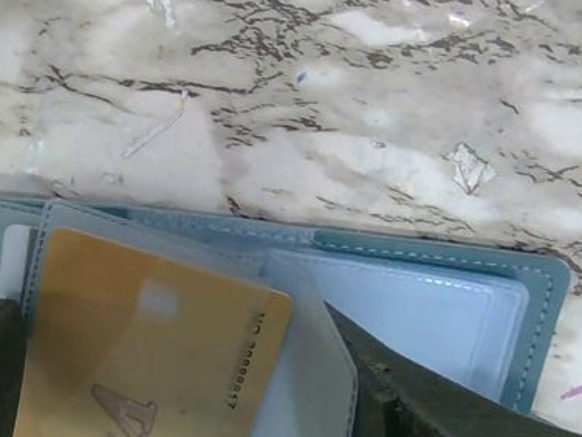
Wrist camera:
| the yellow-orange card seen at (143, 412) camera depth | 0.15 metres |
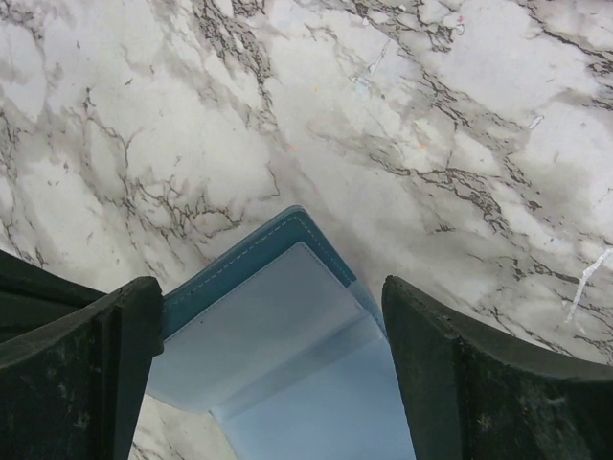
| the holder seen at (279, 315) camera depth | 0.17 metres |
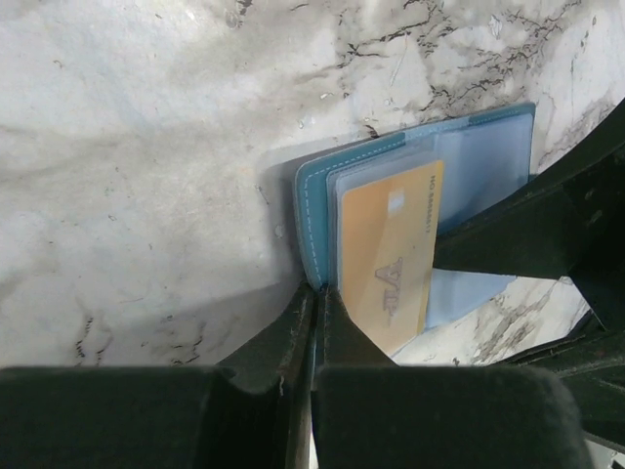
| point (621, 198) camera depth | 0.17 metres |
